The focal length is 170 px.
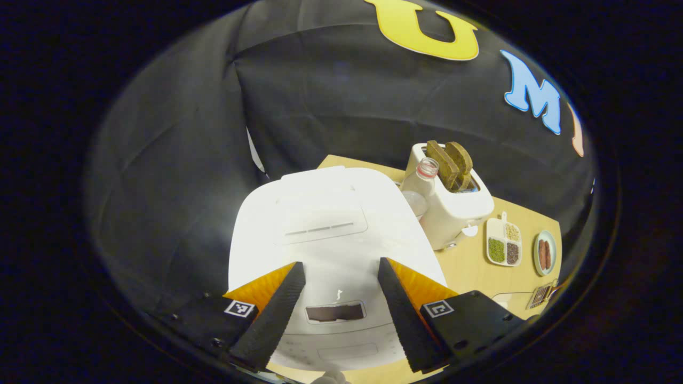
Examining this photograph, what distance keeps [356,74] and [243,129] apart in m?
0.500

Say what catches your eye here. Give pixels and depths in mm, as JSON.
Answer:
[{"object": "shut rice cooker", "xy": [325, 234], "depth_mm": 181}]

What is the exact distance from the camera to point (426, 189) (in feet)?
0.829

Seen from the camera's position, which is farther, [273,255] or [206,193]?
[206,193]

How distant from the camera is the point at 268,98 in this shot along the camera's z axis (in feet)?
1.593

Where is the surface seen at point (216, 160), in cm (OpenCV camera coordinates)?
(-48.8, -14.7, 51.6)

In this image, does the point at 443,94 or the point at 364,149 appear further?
the point at 364,149

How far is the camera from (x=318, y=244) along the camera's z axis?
6.81 inches

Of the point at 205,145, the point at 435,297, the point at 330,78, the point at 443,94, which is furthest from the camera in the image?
the point at 205,145

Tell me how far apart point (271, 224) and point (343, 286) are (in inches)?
4.63

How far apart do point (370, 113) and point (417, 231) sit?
43.4cm

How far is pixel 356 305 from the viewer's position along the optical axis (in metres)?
0.124

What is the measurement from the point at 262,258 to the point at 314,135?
0.533 metres

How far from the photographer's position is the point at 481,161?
1.445 ft

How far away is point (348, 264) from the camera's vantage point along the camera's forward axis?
0.155 m

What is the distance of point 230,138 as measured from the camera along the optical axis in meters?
0.534

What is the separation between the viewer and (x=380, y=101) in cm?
41.9

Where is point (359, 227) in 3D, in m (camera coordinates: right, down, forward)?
(0.018, 0.043, 0.185)
